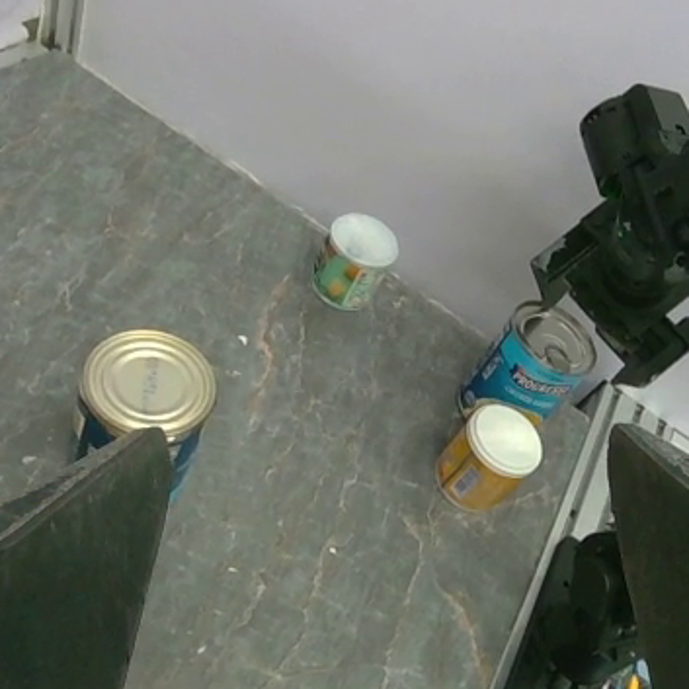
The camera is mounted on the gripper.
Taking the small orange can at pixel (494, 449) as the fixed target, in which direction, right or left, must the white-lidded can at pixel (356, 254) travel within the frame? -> right
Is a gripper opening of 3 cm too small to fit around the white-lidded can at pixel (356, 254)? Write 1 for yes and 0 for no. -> 1
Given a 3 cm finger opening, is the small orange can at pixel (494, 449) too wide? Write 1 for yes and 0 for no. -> 1
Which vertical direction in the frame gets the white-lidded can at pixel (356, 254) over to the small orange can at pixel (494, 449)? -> down
